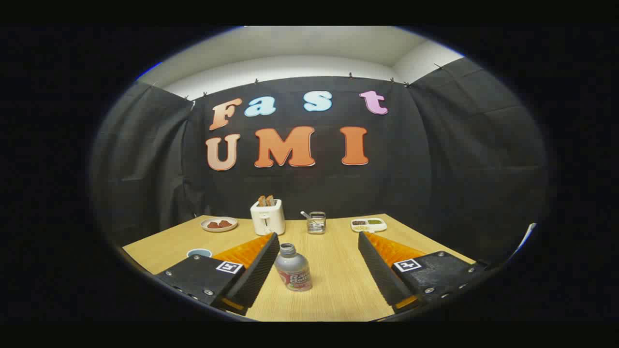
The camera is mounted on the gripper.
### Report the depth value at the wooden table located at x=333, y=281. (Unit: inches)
13.3in

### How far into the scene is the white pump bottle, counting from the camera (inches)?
I don't see a white pump bottle.

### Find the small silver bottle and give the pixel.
x=292, y=268

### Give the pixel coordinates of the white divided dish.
x=368, y=224

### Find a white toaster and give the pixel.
x=268, y=217

